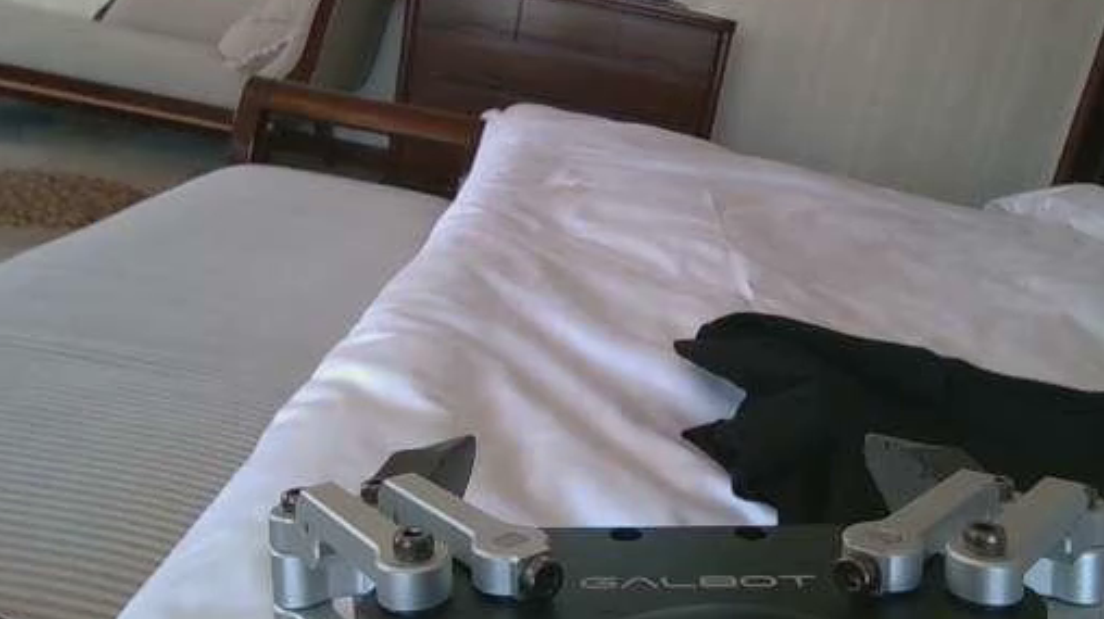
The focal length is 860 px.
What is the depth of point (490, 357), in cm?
54.9
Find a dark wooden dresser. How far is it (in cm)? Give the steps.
Position in the image: (498, 38)
Opposite edges: (405, 28), (720, 78)
Apparent span = sqrt((720 - 405)^2 + (78 - 28)^2) = 319 px
True span: about 112.7 cm
Distance = focal length * true span / apparent span = 860 * 112.7 / 319 = 303.8 cm
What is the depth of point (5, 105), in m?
3.26
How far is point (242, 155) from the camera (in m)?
1.59
